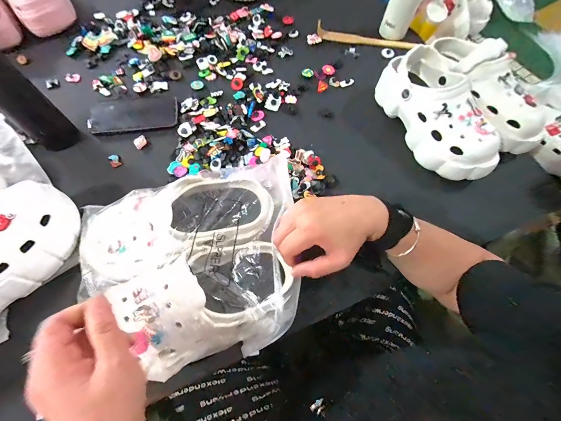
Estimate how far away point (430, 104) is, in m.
0.437
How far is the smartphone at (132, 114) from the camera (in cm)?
50.9
